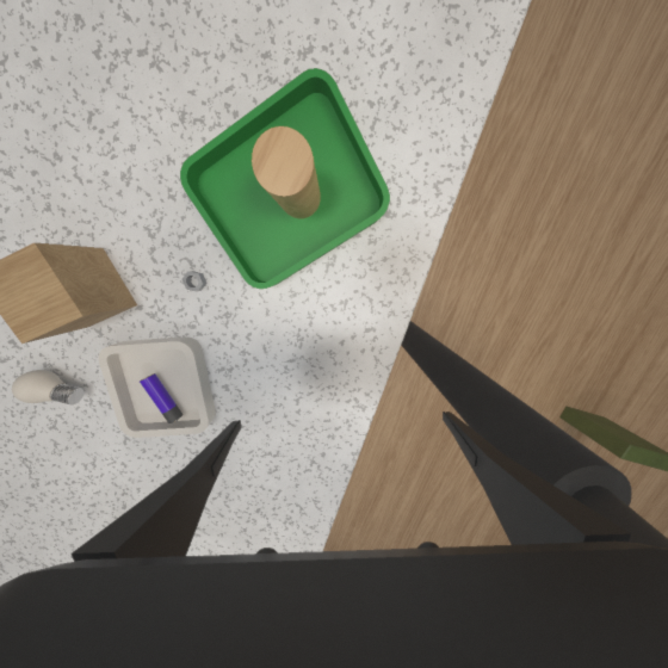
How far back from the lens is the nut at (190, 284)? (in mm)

approx. 236 mm

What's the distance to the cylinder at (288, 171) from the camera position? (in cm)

approx. 14.7 cm

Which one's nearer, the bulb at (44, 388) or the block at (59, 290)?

the block

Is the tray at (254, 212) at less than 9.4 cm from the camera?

nope

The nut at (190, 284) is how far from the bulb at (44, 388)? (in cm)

approx. 16.5 cm

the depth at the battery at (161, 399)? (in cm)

approx. 25.1 cm

